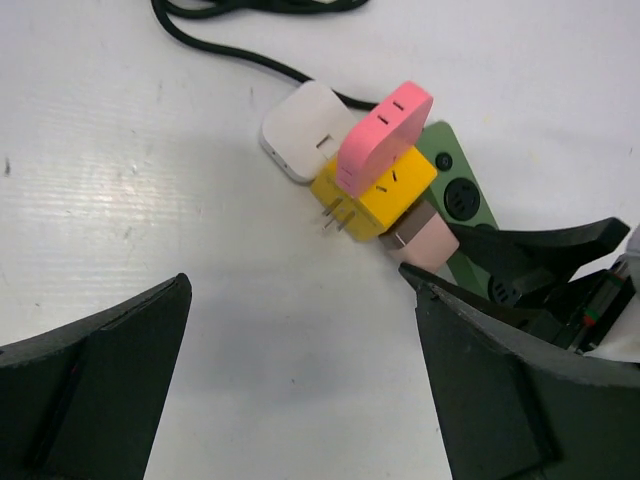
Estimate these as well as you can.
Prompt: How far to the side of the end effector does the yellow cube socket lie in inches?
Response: Right 1.5 in

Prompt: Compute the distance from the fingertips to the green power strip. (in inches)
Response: 8.6 in

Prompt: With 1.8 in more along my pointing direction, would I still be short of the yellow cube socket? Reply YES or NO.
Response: YES

